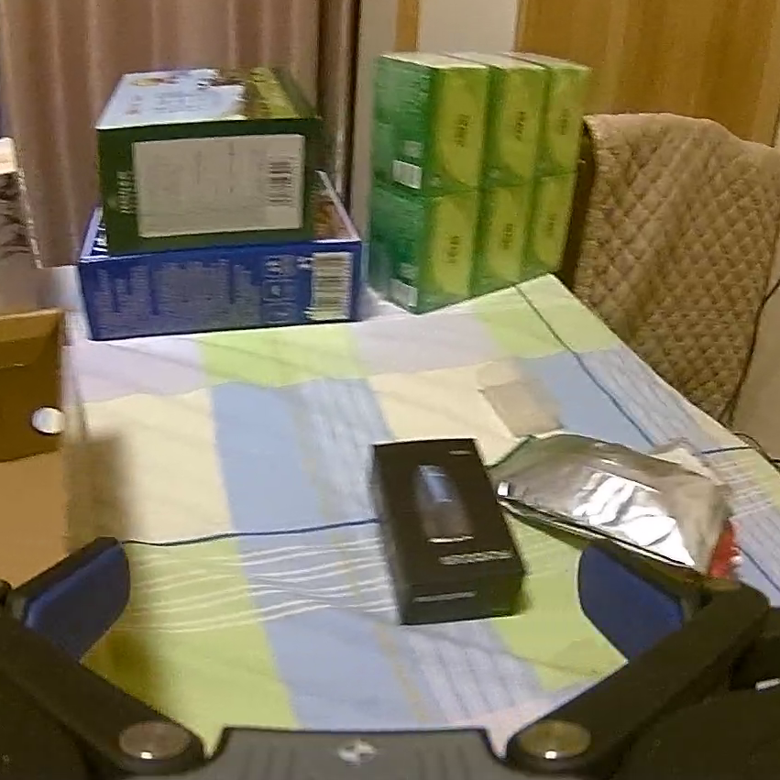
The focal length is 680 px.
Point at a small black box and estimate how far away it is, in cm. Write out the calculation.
Position in the image: (446, 530)
Opposite edges: (383, 543), (504, 516)
Size in the image = sqrt((504 - 383)**2 + (543 - 516)**2) = 124 px
True size ~ 8.2 cm
Depth = focal length * true size / size in the image = 680 * 8.2 / 124 = 45.0 cm
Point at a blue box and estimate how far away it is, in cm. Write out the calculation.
Position in the image: (220, 258)
Opposite edges: (80, 280), (361, 248)
Size in the image = sqrt((361 - 80)**2 + (280 - 248)**2) = 283 px
True size ~ 27.5 cm
Depth = focal length * true size / size in the image = 680 * 27.5 / 283 = 66.1 cm
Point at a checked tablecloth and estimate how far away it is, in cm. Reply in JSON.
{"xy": [284, 441], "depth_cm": 55.2}
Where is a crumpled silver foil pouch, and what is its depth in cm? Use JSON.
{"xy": [619, 496], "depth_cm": 45.1}
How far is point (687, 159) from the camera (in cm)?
85.0
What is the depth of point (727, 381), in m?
1.052
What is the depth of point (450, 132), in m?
0.634
